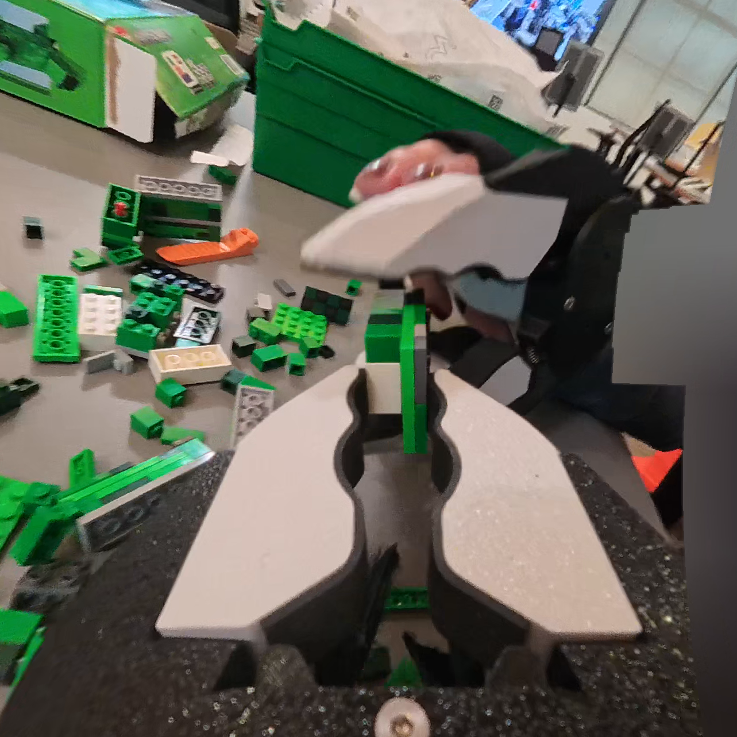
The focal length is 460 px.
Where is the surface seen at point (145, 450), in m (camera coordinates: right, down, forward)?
(-0.090, 0.035, 0.192)

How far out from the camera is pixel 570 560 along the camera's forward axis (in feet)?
0.224

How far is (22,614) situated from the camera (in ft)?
0.422

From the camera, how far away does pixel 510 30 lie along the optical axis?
5.071 m

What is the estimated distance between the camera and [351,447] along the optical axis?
10.1 centimetres

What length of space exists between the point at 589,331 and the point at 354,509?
0.156m

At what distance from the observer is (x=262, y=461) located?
3.65 inches

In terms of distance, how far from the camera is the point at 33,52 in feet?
1.283

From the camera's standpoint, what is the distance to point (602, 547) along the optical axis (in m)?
0.070

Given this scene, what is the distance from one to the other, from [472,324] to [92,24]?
38.0 cm

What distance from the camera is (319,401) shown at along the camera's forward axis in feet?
0.364

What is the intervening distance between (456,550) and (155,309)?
0.206 metres

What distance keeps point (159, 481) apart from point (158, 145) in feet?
1.250

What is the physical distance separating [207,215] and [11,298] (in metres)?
0.126

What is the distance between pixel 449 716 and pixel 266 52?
475mm

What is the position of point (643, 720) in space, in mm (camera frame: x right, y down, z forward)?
(32, 41, 48)

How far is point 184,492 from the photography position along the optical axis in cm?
8.5

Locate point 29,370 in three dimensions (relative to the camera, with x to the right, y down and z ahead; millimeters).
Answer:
(-142, 3, 205)
